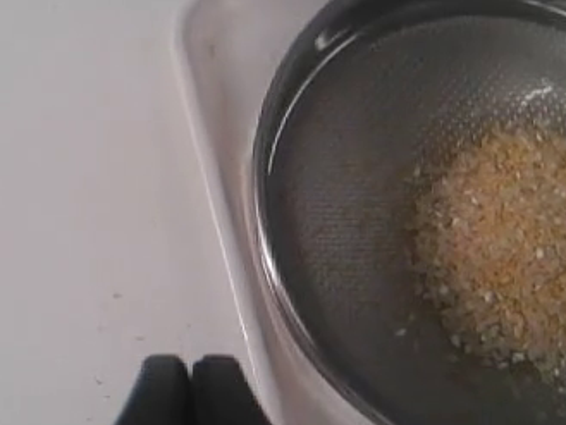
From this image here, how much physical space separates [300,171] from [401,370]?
0.286 ft

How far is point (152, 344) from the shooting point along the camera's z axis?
321 mm

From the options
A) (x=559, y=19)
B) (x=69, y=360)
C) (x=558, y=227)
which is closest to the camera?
(x=69, y=360)

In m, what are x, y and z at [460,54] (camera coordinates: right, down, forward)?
(0.075, -0.068, 0.376)

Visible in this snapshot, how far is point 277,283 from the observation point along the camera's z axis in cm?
30.6

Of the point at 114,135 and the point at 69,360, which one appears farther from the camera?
the point at 114,135

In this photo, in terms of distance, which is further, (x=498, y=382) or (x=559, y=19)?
(x=559, y=19)

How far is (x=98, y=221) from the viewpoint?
331mm

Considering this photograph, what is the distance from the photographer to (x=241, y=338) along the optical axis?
328 millimetres

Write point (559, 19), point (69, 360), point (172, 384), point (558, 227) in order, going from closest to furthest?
point (172, 384) < point (69, 360) < point (558, 227) < point (559, 19)

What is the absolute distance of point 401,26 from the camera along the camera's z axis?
371 millimetres

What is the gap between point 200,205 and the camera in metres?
0.34

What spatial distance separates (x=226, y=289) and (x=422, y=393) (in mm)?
82

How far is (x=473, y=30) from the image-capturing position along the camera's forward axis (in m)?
0.38

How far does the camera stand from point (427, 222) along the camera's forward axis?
34.8 cm

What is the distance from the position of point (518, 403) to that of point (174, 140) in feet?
0.54

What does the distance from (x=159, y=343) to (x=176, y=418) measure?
0.23 meters

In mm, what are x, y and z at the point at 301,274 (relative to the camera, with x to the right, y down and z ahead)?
(7, 24, 336)

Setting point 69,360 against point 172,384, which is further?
point 69,360

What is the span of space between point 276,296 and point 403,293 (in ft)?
0.17

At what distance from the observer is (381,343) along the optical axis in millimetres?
332

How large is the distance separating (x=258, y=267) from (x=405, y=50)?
11.5 cm

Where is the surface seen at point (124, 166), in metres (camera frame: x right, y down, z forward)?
(-0.064, -0.019, 0.341)
